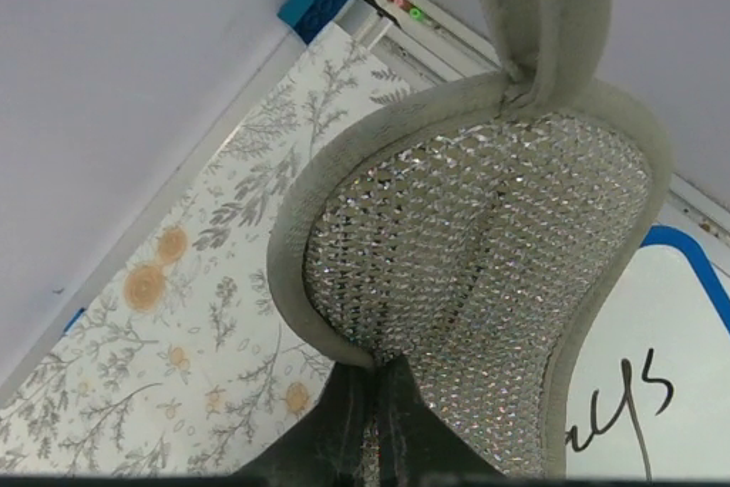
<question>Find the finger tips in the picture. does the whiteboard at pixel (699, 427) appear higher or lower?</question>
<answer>Lower.</answer>
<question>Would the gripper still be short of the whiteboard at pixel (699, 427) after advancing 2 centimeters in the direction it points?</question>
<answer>Yes.</answer>
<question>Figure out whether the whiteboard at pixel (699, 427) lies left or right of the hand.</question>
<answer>Right.</answer>
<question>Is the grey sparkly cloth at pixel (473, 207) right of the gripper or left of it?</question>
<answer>Right.</answer>
